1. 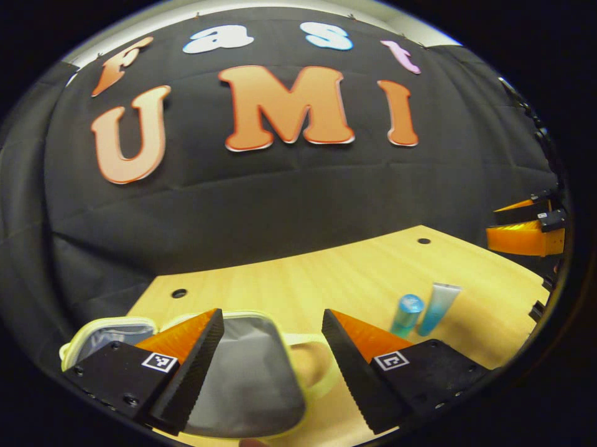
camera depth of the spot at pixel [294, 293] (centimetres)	49.5
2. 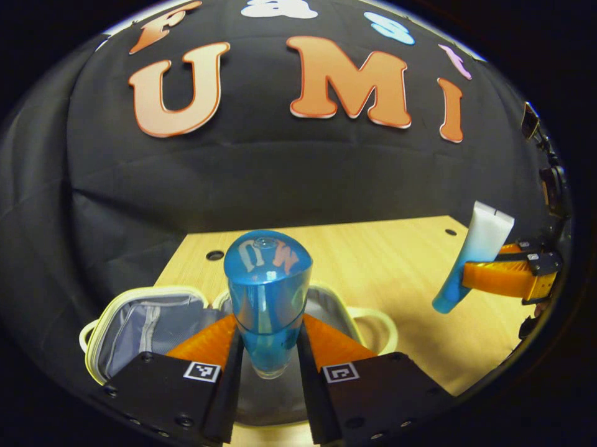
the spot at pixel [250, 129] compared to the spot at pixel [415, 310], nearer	spot at pixel [415, 310]
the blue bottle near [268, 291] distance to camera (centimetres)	7.9
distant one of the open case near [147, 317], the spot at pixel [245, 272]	open case near [147, 317]
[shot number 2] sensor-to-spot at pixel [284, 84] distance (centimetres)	40.6
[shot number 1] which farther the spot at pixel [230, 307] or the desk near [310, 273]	desk near [310, 273]
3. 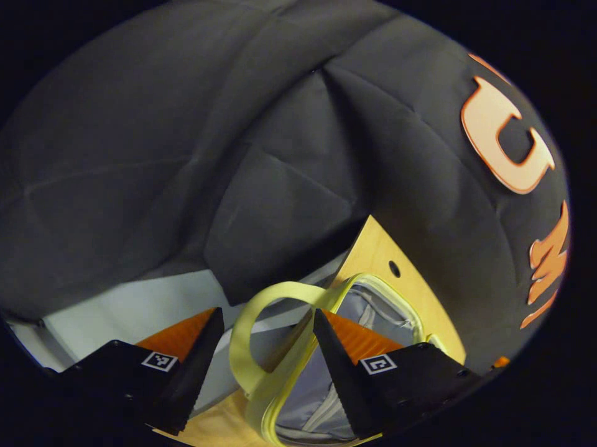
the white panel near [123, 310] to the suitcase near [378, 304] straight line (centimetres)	86.9
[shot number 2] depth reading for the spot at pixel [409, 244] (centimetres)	60.9
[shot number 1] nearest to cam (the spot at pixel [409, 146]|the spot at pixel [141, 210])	spot at pixel [141, 210]
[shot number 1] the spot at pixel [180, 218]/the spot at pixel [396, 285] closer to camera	spot at pixel [396, 285]
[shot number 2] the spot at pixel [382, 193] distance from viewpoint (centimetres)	64.9
